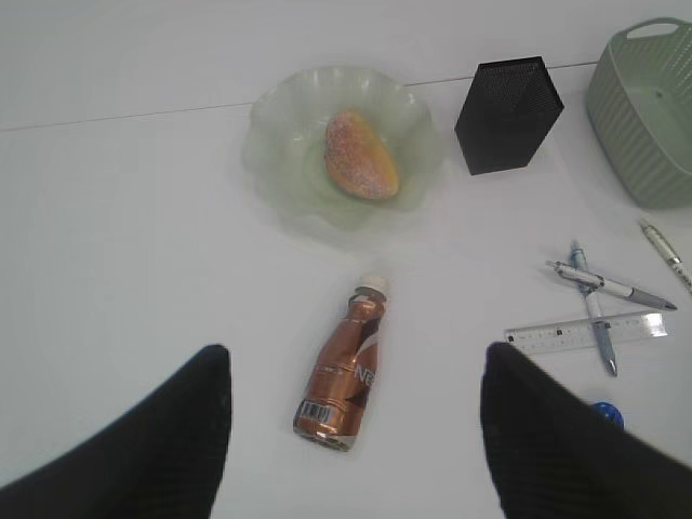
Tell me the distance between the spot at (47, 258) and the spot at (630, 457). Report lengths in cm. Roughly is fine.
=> ~61 cm
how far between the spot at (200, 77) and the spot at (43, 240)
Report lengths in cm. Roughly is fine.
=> Straight line: 27 cm.
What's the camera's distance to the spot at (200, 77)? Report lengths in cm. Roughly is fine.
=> The spot at (200, 77) sits about 68 cm away.
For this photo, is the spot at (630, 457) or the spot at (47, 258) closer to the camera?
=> The spot at (630, 457) sits closer.
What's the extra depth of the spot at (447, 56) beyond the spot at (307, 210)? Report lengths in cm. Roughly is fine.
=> Estimated 14 cm.
